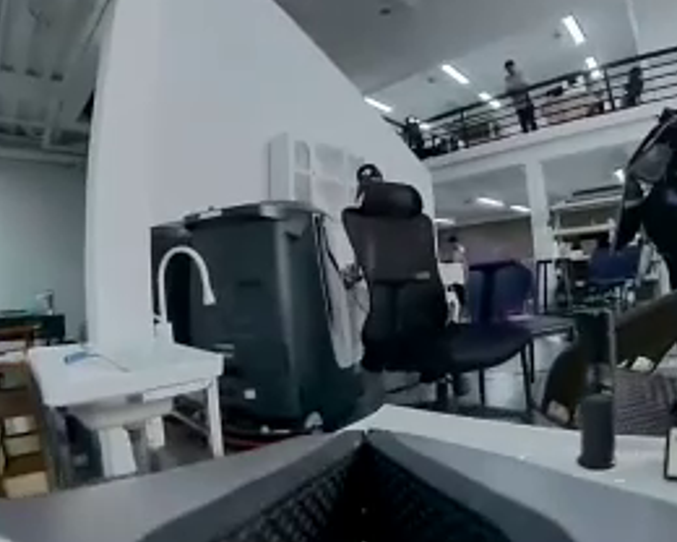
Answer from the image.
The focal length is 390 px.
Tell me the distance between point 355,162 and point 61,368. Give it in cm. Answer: approx. 305.9 cm
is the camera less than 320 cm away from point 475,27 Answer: no
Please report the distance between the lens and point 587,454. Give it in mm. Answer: approx. 368 mm
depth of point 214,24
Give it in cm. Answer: approx. 276.9 cm
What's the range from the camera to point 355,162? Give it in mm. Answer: approx. 3640 mm
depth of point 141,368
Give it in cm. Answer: approx. 97.6 cm
